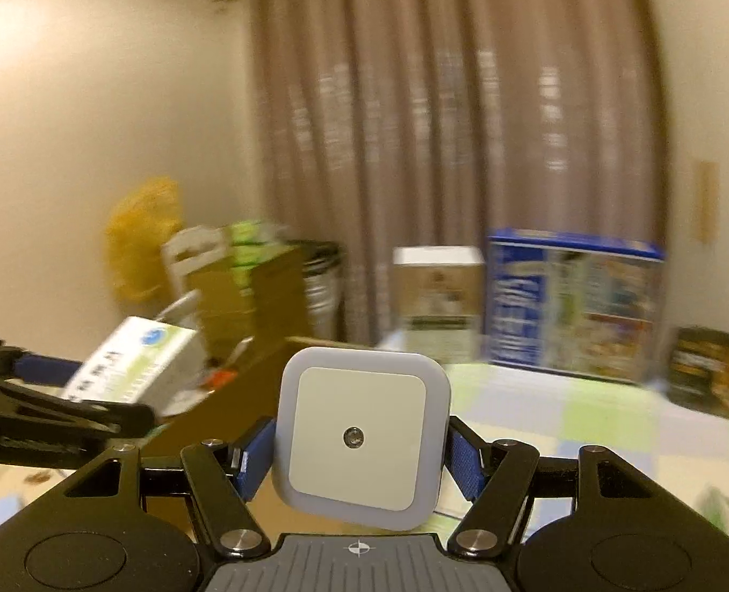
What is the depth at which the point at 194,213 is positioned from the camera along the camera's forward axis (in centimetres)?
177.1

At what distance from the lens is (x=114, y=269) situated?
1.372m

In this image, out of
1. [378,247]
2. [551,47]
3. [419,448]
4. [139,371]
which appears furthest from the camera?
[378,247]

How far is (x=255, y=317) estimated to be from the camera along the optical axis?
121.5 cm

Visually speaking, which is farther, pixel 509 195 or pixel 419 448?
pixel 509 195

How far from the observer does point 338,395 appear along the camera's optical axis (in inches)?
4.80

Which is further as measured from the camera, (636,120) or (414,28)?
(414,28)

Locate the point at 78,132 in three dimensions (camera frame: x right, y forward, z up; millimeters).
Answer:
(-1106, 1183, 667)

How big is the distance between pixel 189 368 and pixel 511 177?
1467mm

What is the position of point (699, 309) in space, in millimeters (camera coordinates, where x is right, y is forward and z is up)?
(927, 827, -14)

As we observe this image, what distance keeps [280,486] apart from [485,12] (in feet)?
5.633

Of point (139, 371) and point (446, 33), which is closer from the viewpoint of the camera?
point (139, 371)

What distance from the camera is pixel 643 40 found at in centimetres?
98.6

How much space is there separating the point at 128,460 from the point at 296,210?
77.90 inches

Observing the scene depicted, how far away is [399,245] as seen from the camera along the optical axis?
173.3 cm

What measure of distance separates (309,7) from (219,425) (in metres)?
1.920

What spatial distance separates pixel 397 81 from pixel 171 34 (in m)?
1.106

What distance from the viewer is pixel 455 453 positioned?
108 millimetres

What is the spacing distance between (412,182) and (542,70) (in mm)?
725

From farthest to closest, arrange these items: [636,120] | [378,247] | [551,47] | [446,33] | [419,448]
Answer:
[378,247] → [446,33] → [551,47] → [636,120] → [419,448]

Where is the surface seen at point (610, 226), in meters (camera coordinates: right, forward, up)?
(0.913, 1.287, 0.275)

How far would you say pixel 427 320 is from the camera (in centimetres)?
67.5

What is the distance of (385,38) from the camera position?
147.0 centimetres
